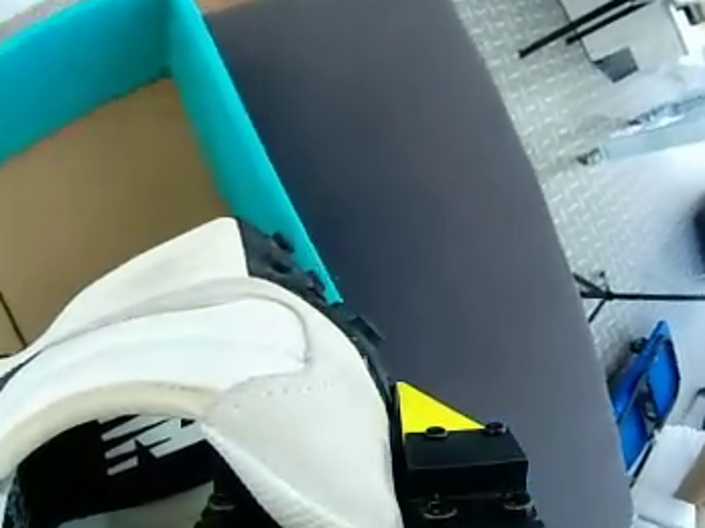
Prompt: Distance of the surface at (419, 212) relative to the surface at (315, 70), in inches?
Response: 6.5 in.

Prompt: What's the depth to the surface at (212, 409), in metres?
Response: 0.073 m.

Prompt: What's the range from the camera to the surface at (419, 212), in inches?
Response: 15.7 in.

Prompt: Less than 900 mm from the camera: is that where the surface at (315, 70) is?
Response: Yes.

